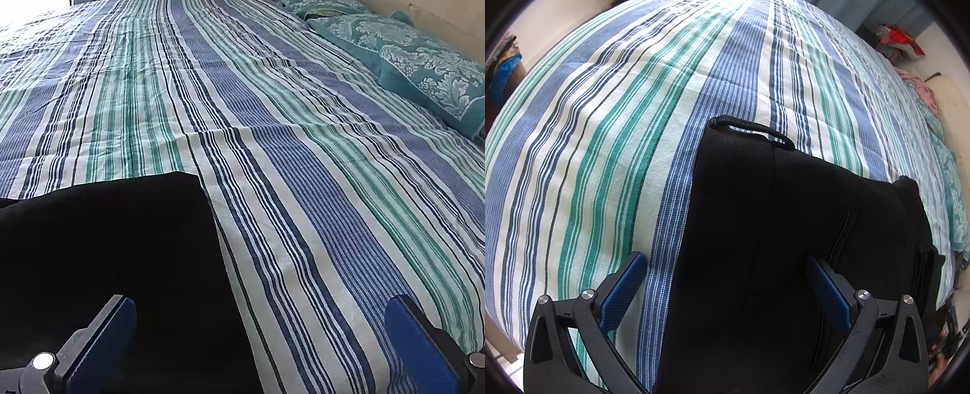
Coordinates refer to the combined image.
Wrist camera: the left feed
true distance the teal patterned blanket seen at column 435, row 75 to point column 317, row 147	34.2 cm
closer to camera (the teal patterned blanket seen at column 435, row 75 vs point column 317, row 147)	Point column 317, row 147
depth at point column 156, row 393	12.2 cm
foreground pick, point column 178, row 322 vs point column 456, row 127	Point column 178, row 322
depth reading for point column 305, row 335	16.9 cm
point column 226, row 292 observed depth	17.3 cm
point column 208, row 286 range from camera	17.5 cm
